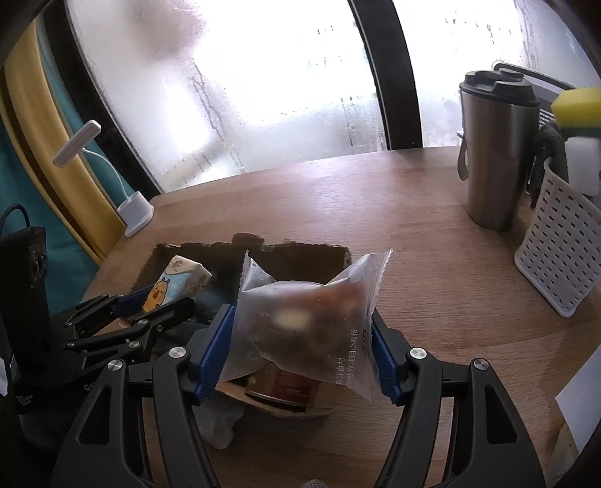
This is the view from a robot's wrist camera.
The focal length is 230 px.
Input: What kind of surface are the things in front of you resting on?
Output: They are resting on a brown tabletop with a wood-grain look.
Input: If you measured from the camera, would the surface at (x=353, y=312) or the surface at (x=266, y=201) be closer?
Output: The surface at (x=353, y=312).
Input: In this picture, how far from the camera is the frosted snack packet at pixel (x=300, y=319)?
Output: ~9.9 centimeters.
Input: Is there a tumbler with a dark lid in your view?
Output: Yes, there is.
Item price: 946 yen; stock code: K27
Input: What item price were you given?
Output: The item price is 946 yen.
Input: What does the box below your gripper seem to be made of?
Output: It seems to be made of cardboard.
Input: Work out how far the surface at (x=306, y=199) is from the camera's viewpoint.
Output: ~35.9 centimeters.
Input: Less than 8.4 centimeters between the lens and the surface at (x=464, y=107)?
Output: Nope.
